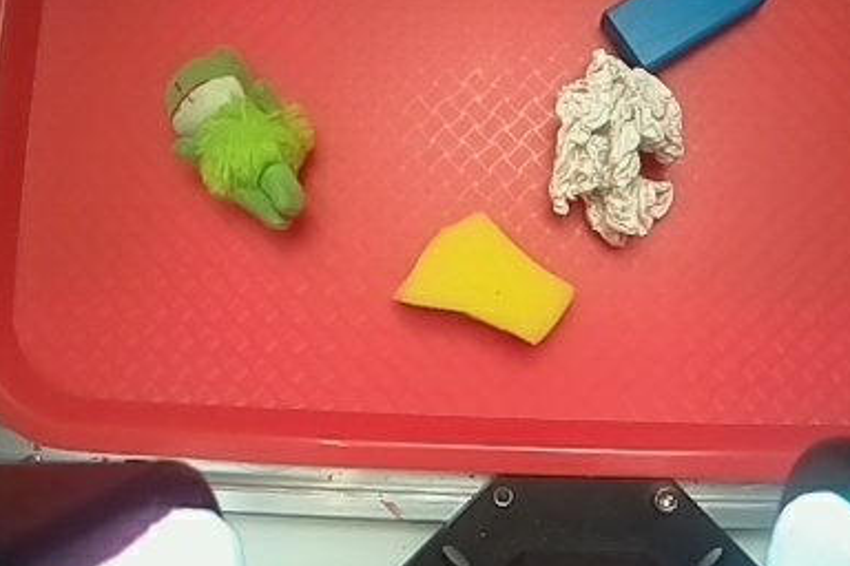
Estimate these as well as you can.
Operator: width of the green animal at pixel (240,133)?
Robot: 4cm.
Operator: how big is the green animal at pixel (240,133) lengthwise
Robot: 6cm.
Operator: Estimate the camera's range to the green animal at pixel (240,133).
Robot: 27cm.
